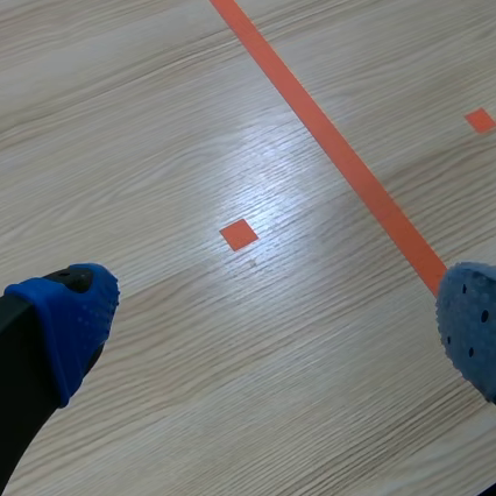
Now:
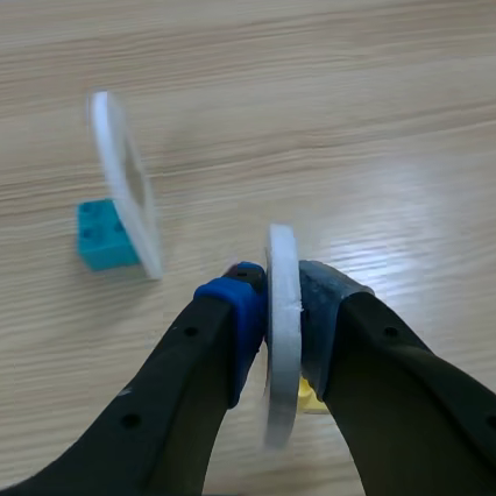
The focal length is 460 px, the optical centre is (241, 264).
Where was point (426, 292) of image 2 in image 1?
[118, 208]
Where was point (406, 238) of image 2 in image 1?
[103, 172]
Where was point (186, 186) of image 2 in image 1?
out of view
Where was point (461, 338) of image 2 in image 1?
[143, 232]
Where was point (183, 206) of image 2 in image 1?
out of view
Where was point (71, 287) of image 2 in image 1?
out of view
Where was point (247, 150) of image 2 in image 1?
out of view
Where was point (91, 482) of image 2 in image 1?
on the gripper
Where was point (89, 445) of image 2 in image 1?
on the gripper
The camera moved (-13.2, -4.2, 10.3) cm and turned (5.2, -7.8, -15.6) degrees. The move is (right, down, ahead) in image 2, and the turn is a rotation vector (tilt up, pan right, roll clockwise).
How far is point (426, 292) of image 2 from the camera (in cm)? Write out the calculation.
In image 1: (118, 208)
Lens distortion: small
Corrected for the turn = (118, 208) rotated by (-5.2, 7.8, 15.6) degrees = (196, 229)
Parallax in x = 196 - 426 = -230 px
Pixels from centre = 196 - 241 = -45 px
Depth = (focal length × move right - pixels from centre × move ahead) / parallax = (460 × (-13.2) - (-45) × 10.3) / (-230) = (-6072 - (-463.5)) / (-230) = -5608.5 / (-230) = 24.4 cm
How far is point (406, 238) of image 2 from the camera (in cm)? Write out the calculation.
In image 1: (103, 172)
Lens distortion: small
Corrected for the turn = (103, 172) rotated by (-5.2, 7.8, 15.6) degrees = (193, 192)
Parallax in x = 193 - 406 = -213 px
Pixels from centre = 193 - 241 = -48 px
Depth = (focal length × move right - pixels from centre × move ahead) / parallax = (460 × (-13.2) - (-48) × 10.3) / (-213) = (-6072 - (-494.4)) / (-213) = -5577.6 / (-213) = 26.2 cm
